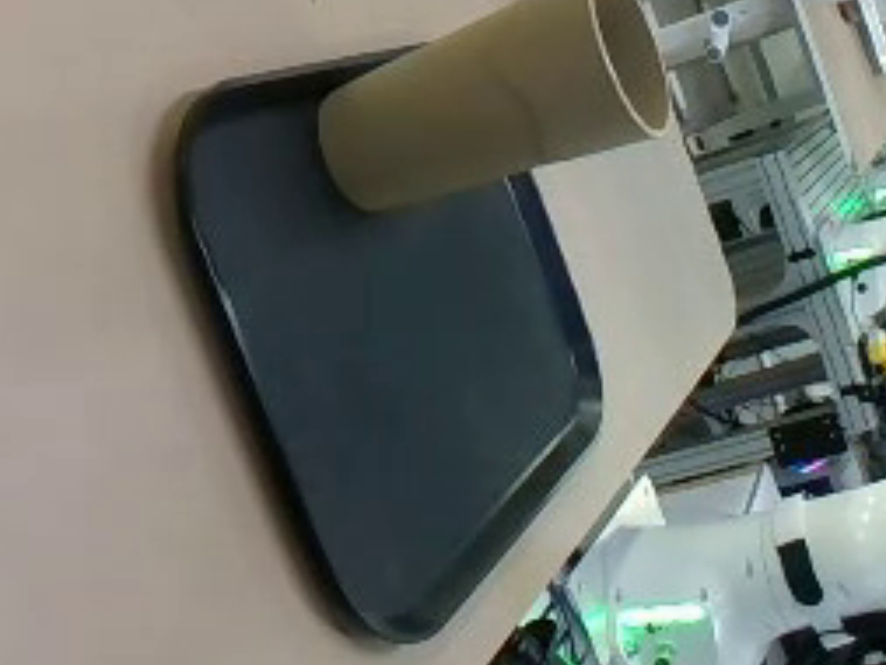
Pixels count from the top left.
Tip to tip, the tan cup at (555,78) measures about 16.9 cm.
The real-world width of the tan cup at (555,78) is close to 6.9 cm.
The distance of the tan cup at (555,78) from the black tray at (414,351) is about 17.3 cm.
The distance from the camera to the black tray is 64.2 cm.
